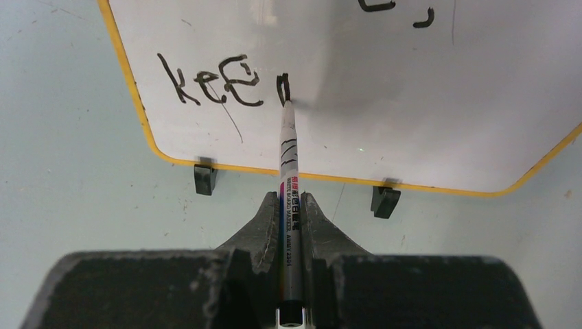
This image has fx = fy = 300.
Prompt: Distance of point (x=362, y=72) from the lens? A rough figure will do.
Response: Roughly 165 mm from the viewpoint.

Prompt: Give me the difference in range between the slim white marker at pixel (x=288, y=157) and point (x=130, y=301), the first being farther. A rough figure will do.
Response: That's about 115 mm.

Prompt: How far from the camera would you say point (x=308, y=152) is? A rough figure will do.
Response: 216 mm, roughly.

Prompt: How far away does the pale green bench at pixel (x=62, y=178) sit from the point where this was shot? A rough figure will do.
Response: Estimated at 255 mm.

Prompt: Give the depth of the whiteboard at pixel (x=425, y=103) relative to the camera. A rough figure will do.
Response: I'd say 177 mm.

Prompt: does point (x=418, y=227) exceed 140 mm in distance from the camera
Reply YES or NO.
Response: YES

